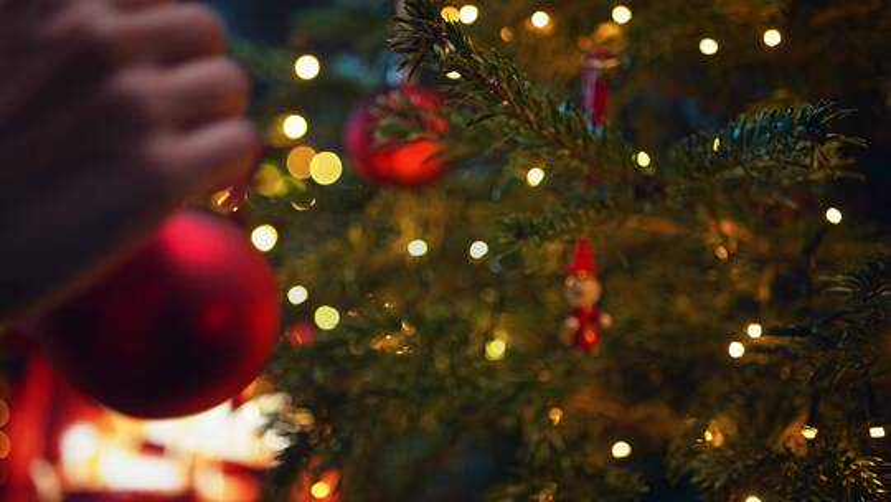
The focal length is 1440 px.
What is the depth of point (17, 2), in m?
0.504
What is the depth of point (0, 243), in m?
0.488
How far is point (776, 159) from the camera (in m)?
0.593
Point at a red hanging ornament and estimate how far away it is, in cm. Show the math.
Pixel: (170, 322)
Endpoints: (68, 378), (269, 268)
Span in the image = √((269 − 68)² + (378 − 268)²) = 229 px
Physical span ≈ 8.8 cm
Depth = focal length × physical span ÷ span in the image = 1440 × 8.8 ÷ 229 = 55.3 cm
